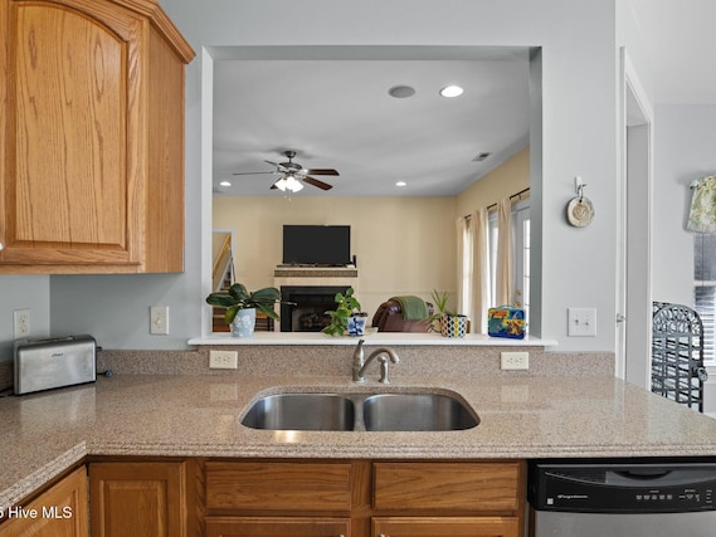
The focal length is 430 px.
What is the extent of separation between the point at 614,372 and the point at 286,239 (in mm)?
5586

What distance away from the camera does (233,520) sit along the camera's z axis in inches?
45.3

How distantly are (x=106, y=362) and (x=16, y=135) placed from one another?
3.13 feet

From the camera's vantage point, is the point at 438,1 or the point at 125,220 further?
the point at 438,1

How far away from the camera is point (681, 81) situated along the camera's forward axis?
122 inches

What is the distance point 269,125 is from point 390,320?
1.92 meters

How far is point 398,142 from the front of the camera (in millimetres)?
4061

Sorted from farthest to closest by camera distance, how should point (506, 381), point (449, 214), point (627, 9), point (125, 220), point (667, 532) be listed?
point (449, 214)
point (627, 9)
point (506, 381)
point (125, 220)
point (667, 532)

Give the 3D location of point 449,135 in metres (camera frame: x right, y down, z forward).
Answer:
(0.81, -1.18, 3.82)

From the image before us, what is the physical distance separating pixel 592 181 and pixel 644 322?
4.38ft

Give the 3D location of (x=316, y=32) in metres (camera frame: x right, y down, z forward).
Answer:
(-0.17, -0.97, 1.78)

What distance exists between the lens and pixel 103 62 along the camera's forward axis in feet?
4.34

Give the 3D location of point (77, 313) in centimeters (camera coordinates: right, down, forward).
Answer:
(-116, 19, 179)

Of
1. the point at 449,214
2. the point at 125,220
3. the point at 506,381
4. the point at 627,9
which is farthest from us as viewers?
the point at 449,214

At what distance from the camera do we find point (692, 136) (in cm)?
348

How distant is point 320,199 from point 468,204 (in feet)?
7.87

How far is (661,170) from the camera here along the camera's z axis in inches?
137

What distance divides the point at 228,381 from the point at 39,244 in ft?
2.60

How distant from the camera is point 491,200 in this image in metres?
5.18

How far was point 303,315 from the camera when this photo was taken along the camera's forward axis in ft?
22.5

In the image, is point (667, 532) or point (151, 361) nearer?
point (667, 532)

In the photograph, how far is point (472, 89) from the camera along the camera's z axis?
286 cm

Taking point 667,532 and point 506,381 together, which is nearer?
point 667,532
